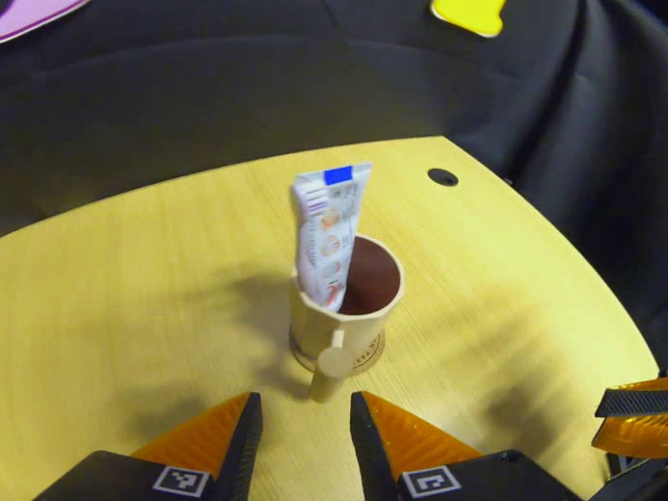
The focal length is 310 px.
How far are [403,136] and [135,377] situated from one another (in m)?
0.592

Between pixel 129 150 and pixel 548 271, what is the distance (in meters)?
0.604

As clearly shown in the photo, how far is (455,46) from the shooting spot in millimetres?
354

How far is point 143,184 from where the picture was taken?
360 millimetres

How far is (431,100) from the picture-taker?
0.463 meters

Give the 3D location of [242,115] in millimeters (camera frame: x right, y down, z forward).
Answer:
(-110, -194, 341)

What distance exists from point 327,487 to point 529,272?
38.7 centimetres

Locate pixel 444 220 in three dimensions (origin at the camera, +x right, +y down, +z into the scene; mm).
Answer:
(159, -50, 419)

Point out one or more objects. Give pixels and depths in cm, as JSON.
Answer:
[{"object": "round coaster", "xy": [365, 360], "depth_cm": 26.4}, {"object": "pale wooden desk", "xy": [96, 311], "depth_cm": 25.3}]

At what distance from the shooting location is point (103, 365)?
0.216 m

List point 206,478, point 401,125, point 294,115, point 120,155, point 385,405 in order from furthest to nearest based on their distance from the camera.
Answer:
1. point 401,125
2. point 294,115
3. point 120,155
4. point 385,405
5. point 206,478

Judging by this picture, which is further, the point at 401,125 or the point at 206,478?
the point at 401,125

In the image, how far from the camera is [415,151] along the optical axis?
0.547 metres

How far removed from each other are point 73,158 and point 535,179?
1.027 m

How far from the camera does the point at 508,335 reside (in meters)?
0.300

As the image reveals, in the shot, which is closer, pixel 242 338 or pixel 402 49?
pixel 242 338

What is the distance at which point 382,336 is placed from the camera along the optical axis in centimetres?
28.2

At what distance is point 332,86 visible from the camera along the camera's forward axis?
1.174ft
